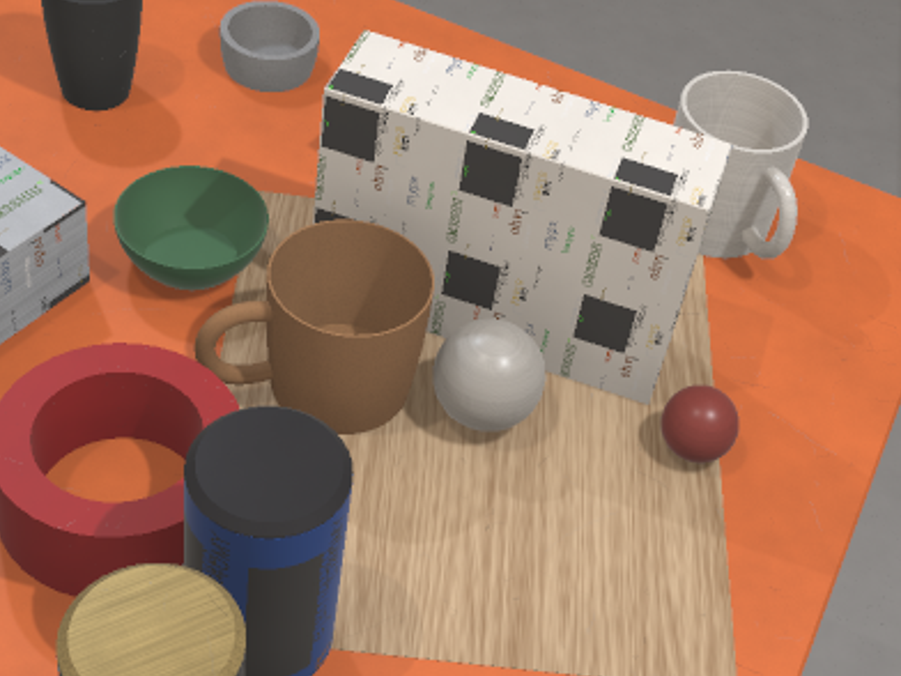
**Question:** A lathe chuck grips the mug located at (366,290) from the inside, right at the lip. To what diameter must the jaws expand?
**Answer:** Approx. 78mm

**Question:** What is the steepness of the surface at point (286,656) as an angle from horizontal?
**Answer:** Approx. 90 degrees

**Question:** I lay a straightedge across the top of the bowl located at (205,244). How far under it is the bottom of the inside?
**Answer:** Approx. 30mm

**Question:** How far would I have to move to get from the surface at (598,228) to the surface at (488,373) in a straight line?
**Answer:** Approx. 88mm

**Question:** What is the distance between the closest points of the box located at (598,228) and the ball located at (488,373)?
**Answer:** Approx. 13mm

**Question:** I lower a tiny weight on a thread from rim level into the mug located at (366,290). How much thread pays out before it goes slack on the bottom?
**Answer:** Approx. 70mm

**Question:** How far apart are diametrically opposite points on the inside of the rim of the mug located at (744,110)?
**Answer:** Approx. 68mm

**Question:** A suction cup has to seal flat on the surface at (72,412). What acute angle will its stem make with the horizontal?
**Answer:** Approx. 0 degrees

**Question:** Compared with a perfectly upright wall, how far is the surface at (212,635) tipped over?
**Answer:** Approx. 90 degrees

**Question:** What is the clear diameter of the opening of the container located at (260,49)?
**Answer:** Approx. 51mm

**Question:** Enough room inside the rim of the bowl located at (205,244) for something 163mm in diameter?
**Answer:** No

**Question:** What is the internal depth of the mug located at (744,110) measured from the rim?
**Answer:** Approx. 79mm

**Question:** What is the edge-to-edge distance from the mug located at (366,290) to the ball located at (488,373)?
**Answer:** Approx. 8mm

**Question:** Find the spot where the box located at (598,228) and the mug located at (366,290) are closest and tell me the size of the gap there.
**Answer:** Approx. 12mm

